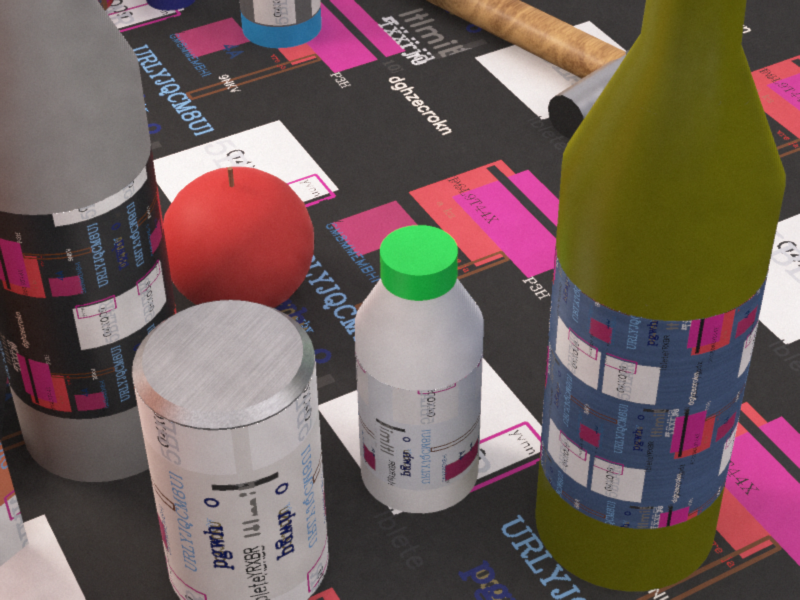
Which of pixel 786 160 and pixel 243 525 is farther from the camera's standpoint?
pixel 786 160

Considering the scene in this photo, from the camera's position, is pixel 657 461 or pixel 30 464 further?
pixel 30 464

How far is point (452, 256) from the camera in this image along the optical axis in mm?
575

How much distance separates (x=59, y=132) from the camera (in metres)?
0.54

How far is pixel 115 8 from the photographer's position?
953mm

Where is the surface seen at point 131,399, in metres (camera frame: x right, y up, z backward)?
(-0.113, -0.042, -0.633)

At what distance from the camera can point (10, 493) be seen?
23.97 inches

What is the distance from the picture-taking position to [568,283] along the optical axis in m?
0.53

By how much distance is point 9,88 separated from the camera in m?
0.53

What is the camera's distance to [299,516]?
569mm

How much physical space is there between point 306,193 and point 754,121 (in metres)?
0.36

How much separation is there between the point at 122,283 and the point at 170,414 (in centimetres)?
8.9

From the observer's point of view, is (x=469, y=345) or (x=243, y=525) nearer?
(x=243, y=525)

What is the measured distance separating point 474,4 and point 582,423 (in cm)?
42.1

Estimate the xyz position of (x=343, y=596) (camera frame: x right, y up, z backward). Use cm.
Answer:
(-2.3, -12.1, -61.1)

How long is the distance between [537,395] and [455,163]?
18.2 centimetres

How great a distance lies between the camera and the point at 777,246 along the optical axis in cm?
77.2

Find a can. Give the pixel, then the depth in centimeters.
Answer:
(234, 451), 52.8 centimeters
